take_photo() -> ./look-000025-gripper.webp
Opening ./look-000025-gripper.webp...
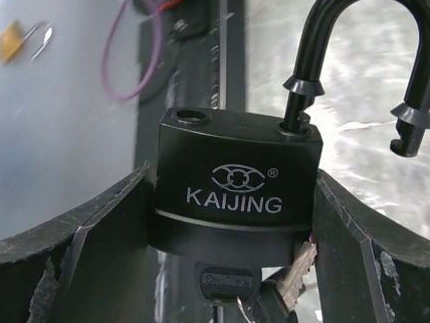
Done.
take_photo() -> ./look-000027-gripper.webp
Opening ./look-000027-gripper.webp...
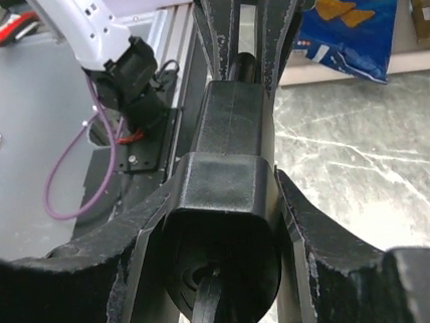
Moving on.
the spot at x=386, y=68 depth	20.0in
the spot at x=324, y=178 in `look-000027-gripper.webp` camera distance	19.3in
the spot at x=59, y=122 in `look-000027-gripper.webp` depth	27.4in
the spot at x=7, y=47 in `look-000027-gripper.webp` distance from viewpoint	35.3in
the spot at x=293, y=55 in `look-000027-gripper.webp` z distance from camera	22.8in
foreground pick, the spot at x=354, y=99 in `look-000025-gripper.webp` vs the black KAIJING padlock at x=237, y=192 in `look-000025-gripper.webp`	the black KAIJING padlock at x=237, y=192 in `look-000025-gripper.webp`
